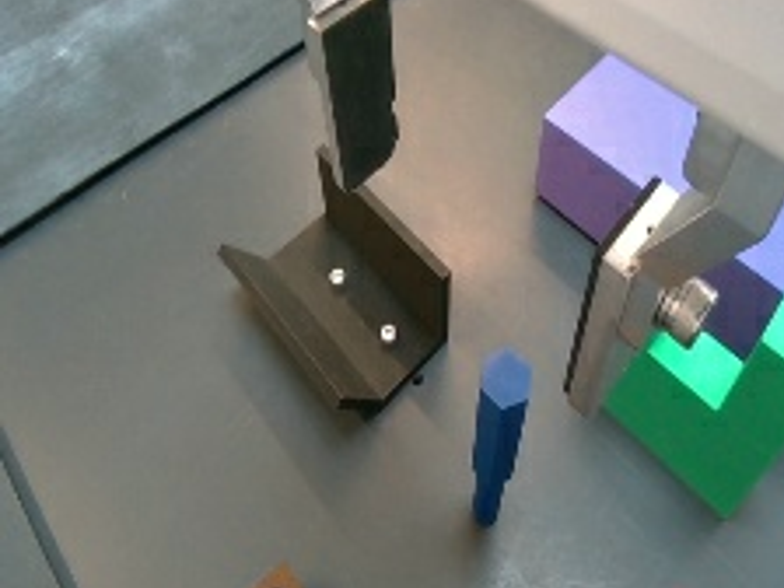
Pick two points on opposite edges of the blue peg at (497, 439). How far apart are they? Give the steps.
True size ~ 1.8 cm
Opposite edges: (476, 436), (518, 442)
Size in the image = sqrt((518 - 476)**2 + (442 - 436)**2) = 42 px
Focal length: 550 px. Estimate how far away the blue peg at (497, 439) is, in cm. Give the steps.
Distance from the camera = focal length * true size / size in the image = 550 * 1.8 / 42 = 23.6 cm
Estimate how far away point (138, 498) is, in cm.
30.7
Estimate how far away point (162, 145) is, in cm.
43.9
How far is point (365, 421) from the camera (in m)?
0.329
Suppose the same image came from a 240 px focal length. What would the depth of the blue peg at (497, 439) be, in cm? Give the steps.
Distance from the camera = focal length * true size / size in the image = 240 * 1.8 / 42 = 10.3 cm
